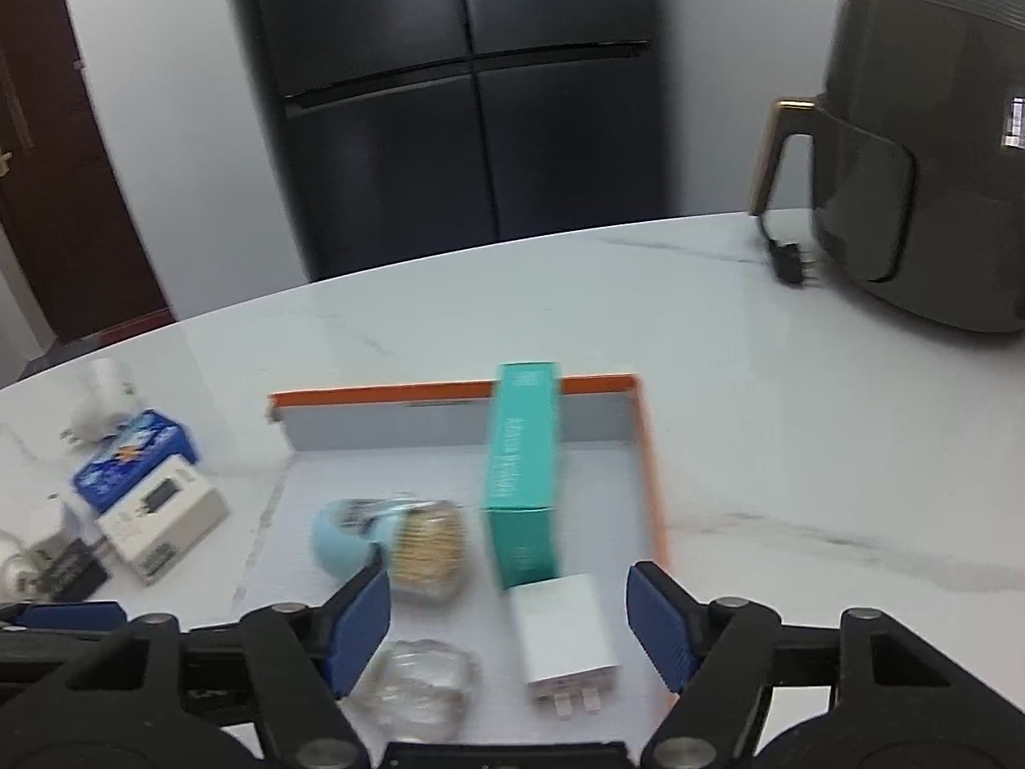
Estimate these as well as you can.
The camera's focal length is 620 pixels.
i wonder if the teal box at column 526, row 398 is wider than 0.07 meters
No.
